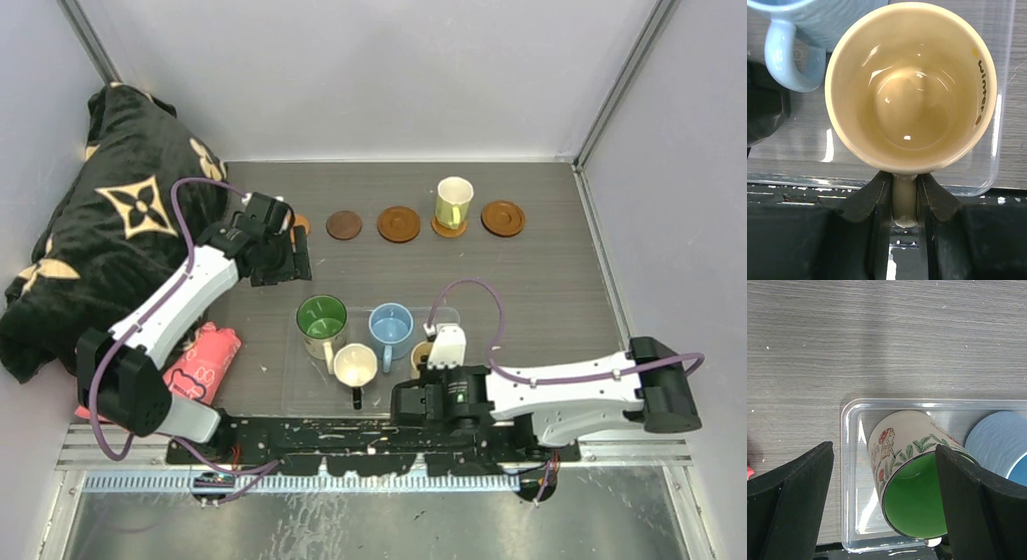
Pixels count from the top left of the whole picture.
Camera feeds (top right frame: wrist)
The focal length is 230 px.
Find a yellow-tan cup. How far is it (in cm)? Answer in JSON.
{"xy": [910, 99], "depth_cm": 13.9}
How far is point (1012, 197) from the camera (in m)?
0.225
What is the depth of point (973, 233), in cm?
3.2
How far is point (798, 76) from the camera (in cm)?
15.8
